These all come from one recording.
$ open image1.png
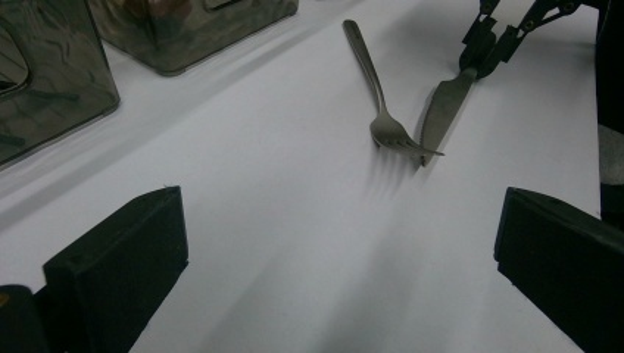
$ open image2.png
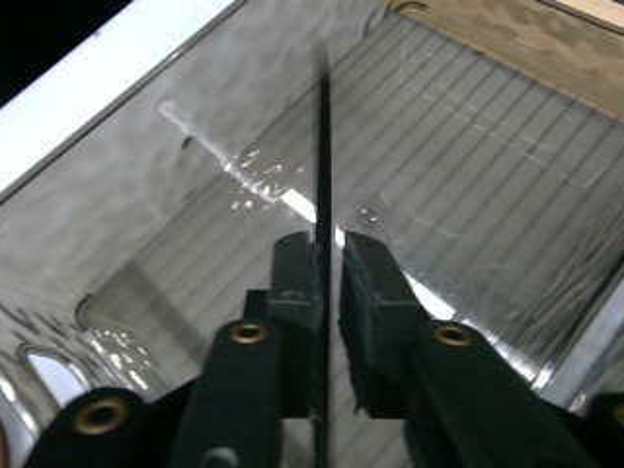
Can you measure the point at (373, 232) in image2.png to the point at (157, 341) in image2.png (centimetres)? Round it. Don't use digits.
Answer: Eleven centimetres
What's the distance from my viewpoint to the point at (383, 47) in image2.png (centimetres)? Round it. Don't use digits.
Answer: Twenty-four centimetres
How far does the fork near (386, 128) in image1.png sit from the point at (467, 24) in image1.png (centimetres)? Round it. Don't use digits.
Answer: Twenty-one centimetres
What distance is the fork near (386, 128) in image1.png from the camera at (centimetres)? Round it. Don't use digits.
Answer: Twenty centimetres
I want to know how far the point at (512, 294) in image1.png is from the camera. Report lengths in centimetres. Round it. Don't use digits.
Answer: Fifteen centimetres
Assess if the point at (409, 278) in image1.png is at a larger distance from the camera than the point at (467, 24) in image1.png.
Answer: No
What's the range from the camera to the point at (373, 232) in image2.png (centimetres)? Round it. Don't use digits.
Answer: Twenty centimetres
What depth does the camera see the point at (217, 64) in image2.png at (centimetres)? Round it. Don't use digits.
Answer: Seventeen centimetres
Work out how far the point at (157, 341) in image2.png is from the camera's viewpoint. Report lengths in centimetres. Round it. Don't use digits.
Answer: Nineteen centimetres
